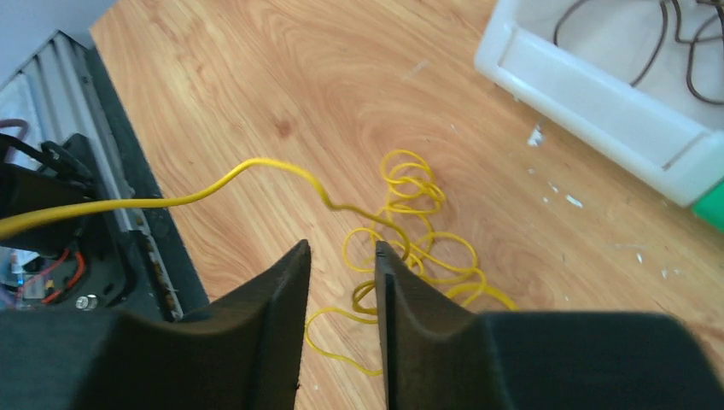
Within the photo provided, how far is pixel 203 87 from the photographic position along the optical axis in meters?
0.331

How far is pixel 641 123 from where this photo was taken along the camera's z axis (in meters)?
0.152

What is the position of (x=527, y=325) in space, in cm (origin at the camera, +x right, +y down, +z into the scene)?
(1.5, 1.1, 3.3)

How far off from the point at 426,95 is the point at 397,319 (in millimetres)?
198

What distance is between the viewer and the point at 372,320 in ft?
0.683

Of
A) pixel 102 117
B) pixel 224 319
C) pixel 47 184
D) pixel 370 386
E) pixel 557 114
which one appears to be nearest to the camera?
pixel 224 319

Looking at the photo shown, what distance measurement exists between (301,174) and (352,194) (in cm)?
4.2

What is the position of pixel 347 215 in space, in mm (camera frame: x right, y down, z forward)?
(-7, 8, 236)

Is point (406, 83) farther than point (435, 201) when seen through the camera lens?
Yes

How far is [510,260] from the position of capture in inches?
7.55

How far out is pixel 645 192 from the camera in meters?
0.179

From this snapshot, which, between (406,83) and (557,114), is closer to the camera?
(557,114)

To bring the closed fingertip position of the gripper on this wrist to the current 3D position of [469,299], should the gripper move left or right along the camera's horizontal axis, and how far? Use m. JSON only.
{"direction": "right", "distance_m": 0.064}

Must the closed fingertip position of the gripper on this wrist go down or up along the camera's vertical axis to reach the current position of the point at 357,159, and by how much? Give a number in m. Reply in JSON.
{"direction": "up", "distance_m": 0.049}

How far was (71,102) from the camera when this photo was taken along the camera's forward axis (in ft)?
1.350

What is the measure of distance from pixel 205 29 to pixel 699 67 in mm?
382

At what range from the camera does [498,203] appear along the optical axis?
20.3cm

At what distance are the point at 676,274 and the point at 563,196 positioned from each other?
58 millimetres

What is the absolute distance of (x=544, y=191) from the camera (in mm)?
196

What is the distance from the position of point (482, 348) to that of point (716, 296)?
0.631ft

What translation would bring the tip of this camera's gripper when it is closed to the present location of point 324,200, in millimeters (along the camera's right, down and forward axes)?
(-16, -21, 94)

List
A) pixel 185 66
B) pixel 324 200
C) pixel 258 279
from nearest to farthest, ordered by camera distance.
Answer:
pixel 258 279, pixel 324 200, pixel 185 66

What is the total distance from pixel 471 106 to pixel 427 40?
65 mm

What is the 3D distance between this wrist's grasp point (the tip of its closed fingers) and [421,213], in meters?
0.082

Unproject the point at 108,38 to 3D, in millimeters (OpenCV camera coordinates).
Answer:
(-294, -193, 426)

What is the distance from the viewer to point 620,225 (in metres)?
0.179

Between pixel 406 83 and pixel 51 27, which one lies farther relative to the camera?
pixel 51 27
